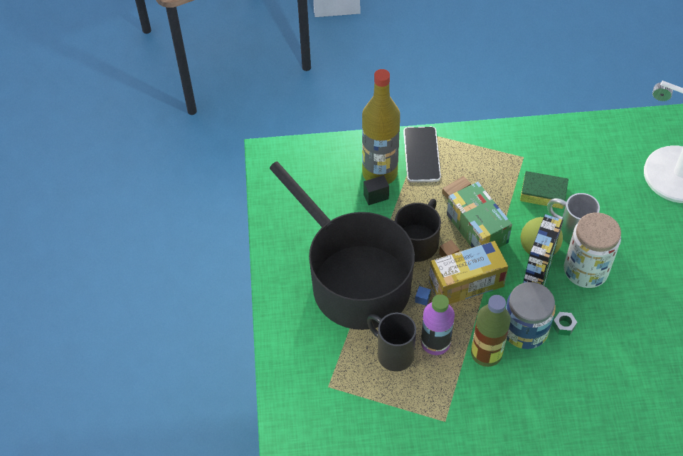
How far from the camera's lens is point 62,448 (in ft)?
8.340

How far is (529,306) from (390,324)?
0.259 m

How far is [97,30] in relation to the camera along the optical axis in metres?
3.341

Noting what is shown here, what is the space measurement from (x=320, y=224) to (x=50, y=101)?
146.2 cm

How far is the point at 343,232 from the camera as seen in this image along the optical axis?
81.96 inches

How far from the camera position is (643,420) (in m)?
1.911

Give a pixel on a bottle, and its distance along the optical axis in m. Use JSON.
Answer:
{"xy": [437, 325], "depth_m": 1.905}

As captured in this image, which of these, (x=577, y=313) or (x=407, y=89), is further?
(x=407, y=89)

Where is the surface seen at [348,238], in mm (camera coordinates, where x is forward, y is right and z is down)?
(2103, 15, 21)

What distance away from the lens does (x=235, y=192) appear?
2970 mm

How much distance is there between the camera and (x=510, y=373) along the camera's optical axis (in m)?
1.969

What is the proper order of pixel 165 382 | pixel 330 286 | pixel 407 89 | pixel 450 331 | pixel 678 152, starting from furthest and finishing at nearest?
pixel 407 89 → pixel 165 382 → pixel 678 152 → pixel 330 286 → pixel 450 331

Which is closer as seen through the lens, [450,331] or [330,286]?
[450,331]

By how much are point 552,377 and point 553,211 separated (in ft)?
1.182

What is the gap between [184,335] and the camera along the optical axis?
8.895 ft

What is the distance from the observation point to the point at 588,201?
82.73 inches

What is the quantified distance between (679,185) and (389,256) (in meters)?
0.630

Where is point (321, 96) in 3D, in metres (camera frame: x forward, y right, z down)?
(3.167, -0.059, -0.396)
